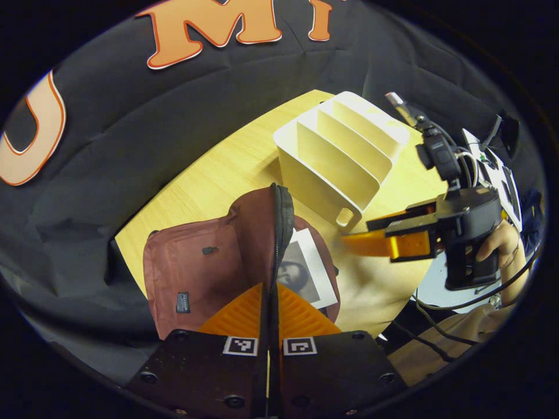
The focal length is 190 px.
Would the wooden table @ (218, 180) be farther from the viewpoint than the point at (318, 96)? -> no
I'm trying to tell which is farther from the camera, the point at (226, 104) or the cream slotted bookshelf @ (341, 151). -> the point at (226, 104)
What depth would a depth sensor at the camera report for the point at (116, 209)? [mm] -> ~391 millimeters
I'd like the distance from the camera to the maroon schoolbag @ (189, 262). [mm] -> ~335 millimeters
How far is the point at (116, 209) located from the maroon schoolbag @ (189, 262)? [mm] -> ~320 millimeters
